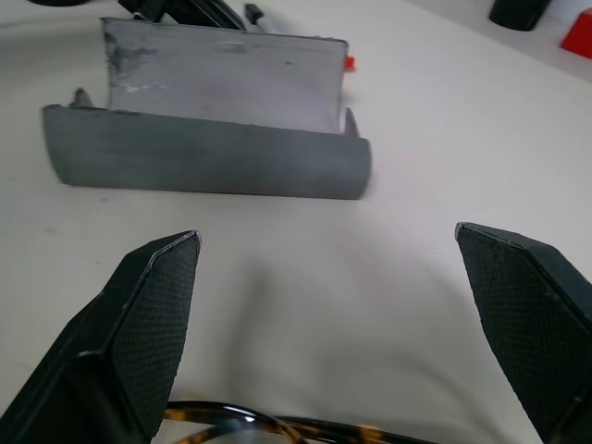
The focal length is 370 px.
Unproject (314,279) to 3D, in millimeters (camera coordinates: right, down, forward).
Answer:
(9, 23, 146)

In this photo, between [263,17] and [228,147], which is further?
[263,17]

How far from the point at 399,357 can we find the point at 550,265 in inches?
2.71

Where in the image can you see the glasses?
[277, 427]

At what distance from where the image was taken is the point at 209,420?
110 millimetres

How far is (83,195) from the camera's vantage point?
0.553 feet

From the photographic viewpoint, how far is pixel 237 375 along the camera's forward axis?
120mm

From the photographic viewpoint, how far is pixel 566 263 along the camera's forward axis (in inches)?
2.68

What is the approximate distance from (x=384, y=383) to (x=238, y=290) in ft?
0.200

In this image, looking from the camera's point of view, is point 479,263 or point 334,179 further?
point 334,179

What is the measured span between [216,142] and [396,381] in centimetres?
12.4

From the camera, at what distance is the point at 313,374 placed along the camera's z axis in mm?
122

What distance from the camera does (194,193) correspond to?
17.9 centimetres

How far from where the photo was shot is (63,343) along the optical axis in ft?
0.185

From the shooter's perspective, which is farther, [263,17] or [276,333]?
[263,17]

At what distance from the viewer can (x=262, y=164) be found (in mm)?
177

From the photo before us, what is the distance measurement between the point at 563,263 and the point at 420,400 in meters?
0.070

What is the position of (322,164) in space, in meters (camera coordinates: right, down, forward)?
(0.015, -0.028, 0.180)
